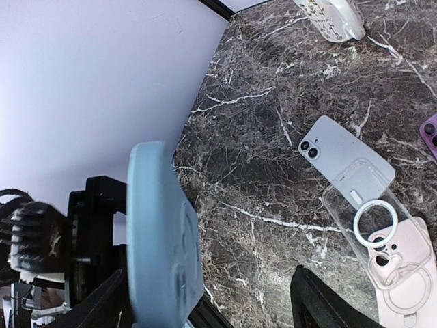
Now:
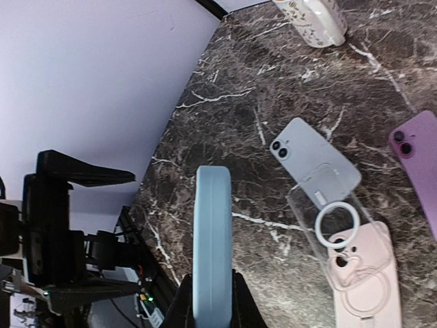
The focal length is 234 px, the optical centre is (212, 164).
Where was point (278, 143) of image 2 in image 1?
[306, 143]
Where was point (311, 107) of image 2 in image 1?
[336, 104]
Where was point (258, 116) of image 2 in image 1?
[281, 116]
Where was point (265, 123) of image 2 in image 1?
[290, 123]
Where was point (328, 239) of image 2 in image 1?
[367, 238]
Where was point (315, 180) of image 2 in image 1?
[349, 179]
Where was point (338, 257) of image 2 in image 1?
[378, 256]
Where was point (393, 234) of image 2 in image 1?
[430, 228]
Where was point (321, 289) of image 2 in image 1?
[361, 289]
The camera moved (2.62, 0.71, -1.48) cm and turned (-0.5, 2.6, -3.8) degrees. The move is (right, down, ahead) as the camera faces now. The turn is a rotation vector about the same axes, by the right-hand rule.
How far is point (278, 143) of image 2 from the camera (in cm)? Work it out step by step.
In image 1: (306, 143)
Lens distortion: too large to triangulate
Depth ≈ 34.5 cm
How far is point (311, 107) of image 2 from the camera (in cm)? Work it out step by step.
In image 1: (336, 104)
Lens distortion: too large to triangulate
Depth ≈ 33.3 cm
